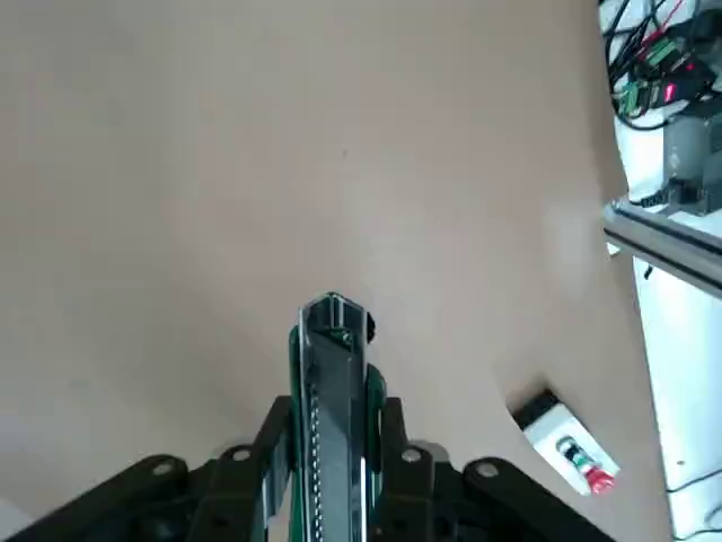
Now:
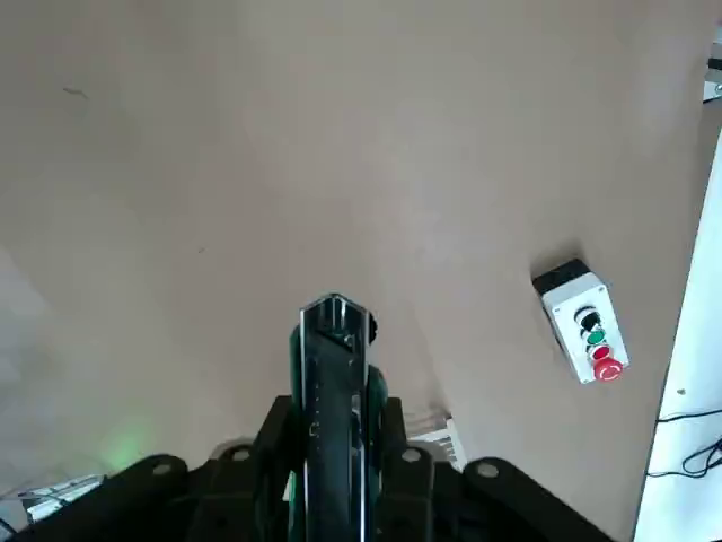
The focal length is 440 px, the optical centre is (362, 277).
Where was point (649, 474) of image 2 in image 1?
[677, 538]
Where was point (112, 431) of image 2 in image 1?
out of view
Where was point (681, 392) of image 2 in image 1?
[681, 463]
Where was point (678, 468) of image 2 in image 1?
[704, 526]
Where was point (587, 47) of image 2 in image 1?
[503, 242]
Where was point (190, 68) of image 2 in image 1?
[174, 343]
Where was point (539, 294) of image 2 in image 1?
[521, 428]
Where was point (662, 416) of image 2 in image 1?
[671, 487]
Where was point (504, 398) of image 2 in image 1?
hidden
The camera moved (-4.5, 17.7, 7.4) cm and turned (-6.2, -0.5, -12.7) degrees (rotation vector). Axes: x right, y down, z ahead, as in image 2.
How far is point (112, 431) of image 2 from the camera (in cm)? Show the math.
In image 1: out of view, so can't triangulate
Depth ≈ 66.8 cm
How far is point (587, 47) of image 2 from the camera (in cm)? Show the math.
In image 1: (503, 242)
Lens distortion: small
With the camera's turn undone = (503, 242) rotated by (6.2, 0.5, 12.7) degrees = (518, 227)
Parallax in y = 227 − 47 = 180 px
Pixels from centre = 227 − 277 = -50 px
Depth = (focal length × move down − pixels from centre × move ahead) ÷ parallax = (440 × 17.7 − (-50) × 7.4) ÷ 180 = (7788 − (-370)) ÷ 180 = 8158 ÷ 180 = 45.3 cm
